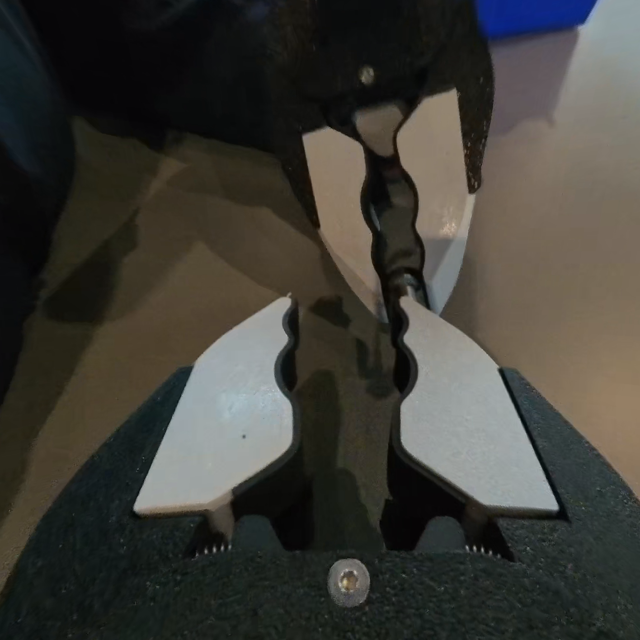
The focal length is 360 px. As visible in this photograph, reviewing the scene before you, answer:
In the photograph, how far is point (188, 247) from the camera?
22.4 centimetres

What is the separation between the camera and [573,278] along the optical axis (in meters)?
0.19

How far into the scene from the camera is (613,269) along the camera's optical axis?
189 mm

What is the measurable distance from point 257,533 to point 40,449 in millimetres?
164

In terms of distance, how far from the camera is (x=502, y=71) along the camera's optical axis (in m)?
0.29

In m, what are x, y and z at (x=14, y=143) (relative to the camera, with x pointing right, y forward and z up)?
(-0.140, 0.184, 0.081)

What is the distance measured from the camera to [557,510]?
5.6 cm

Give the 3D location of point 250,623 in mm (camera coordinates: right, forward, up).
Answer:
(-8, 44, -37)

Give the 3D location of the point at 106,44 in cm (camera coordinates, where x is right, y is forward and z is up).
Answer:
(-13.0, 24.5, 17.0)

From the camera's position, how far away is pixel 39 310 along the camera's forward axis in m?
0.21

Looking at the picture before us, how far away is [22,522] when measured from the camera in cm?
15.7

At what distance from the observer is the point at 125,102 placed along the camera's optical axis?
10.62 inches

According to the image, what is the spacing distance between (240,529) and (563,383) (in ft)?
0.54

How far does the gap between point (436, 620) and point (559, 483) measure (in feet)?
0.11

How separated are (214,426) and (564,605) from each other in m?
0.06

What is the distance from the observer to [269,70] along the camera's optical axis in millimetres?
168
